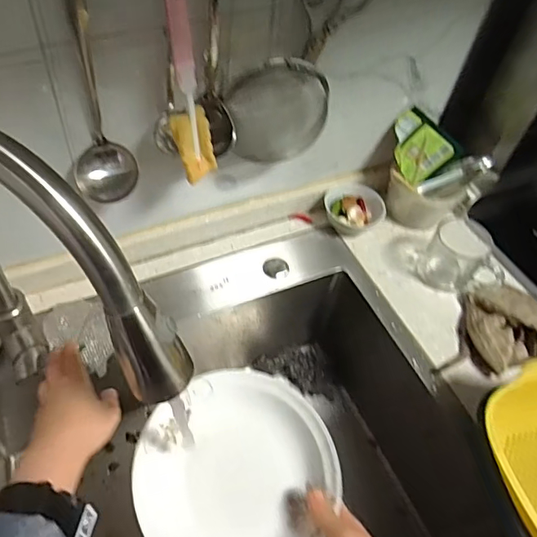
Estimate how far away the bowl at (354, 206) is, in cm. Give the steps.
Edges: (324, 209), (386, 209)
Physical size ≈ 9.4 cm
Apparent size = 386 - 324 = 62 px
Focal length ≈ 490 px
Depth = focal length · physical size / apparent size = 490 · 9.4 / 62 = 74.3 cm
